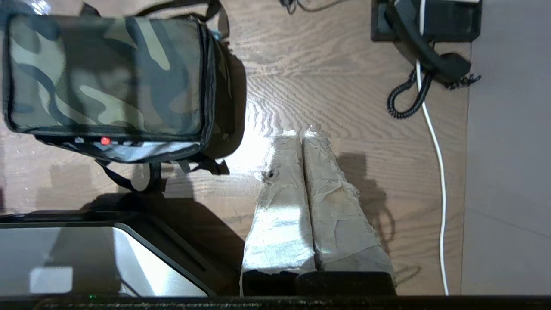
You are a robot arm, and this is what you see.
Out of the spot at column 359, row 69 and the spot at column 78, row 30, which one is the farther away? The spot at column 359, row 69
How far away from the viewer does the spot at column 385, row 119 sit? 60.7 centimetres
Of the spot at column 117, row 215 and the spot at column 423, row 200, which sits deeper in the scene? The spot at column 423, row 200
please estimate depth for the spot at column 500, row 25 51.5 centimetres
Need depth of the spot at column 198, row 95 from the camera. 44.4 centimetres
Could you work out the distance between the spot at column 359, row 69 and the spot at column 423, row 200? 32.5 centimetres
